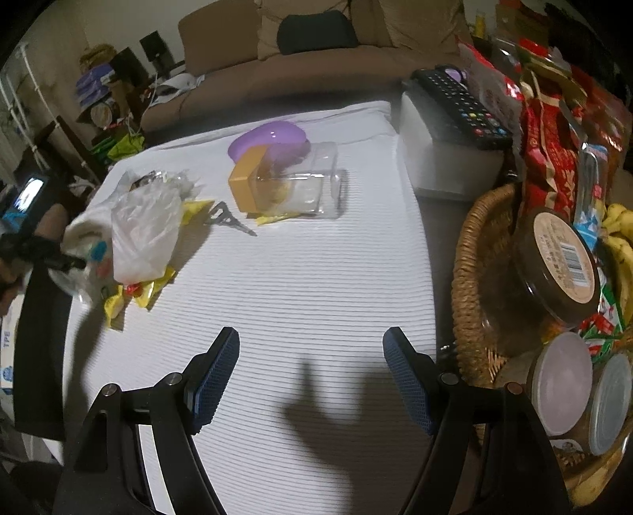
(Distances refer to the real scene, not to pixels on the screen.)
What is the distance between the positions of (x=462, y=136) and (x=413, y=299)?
0.589 feet

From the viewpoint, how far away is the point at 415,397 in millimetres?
72

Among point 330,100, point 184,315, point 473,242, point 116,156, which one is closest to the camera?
point 473,242

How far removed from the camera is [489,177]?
0.741ft

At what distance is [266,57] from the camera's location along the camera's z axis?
3.184ft

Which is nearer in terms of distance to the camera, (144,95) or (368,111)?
(368,111)

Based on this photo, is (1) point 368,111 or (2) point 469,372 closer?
(2) point 469,372

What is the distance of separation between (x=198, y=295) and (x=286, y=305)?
0.371 feet

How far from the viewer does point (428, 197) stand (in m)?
0.283

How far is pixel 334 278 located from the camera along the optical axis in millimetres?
255

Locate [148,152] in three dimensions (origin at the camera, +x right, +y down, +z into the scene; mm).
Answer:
(-455, -311, 525)

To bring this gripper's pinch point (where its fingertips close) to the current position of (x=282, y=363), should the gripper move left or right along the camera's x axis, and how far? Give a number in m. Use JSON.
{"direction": "left", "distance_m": 0.027}

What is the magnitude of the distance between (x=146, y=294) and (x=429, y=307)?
341mm

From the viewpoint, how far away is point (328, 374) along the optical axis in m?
0.205

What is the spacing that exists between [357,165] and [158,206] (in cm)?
28.0

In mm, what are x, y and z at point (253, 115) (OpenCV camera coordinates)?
(-239, -624, 877)

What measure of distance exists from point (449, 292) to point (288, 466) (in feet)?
0.761

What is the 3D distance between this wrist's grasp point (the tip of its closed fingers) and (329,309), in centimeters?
11.1

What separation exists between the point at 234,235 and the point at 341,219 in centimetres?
14.0

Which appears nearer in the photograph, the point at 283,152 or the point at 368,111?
the point at 283,152

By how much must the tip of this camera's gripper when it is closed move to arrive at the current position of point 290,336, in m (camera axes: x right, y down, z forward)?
(-0.020, 0.035, 0.101)

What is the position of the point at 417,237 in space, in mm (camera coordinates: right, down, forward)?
(123, -29, 260)

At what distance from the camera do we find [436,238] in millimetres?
256

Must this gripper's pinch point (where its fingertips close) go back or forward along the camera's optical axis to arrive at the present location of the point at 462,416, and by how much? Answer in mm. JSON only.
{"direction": "back", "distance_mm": 77}

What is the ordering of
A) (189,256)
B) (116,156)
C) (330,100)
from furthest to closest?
(116,156) → (330,100) → (189,256)

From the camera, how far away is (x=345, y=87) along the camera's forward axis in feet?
2.466

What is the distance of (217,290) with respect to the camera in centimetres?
27.1
